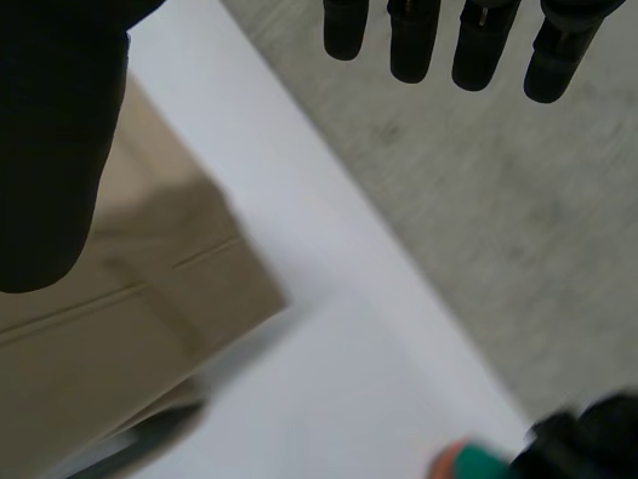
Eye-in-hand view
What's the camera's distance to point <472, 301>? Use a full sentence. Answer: The distance between the lens and point <472, 301> is 576 mm.
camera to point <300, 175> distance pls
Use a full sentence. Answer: The estimated depth of point <300, 175> from the camera is 470 mm.
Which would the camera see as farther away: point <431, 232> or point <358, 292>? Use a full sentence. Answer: Depth comparison of point <431, 232> and point <358, 292>: the farther is point <431, 232>.
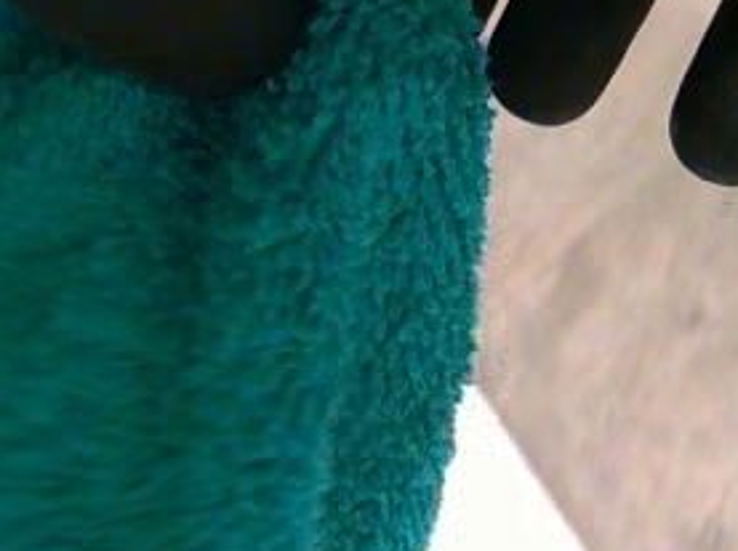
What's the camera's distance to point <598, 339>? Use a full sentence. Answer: The distance between the lens and point <598, 339> is 700 mm.
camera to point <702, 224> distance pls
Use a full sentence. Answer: The estimated depth of point <702, 224> from the camera is 667 mm.
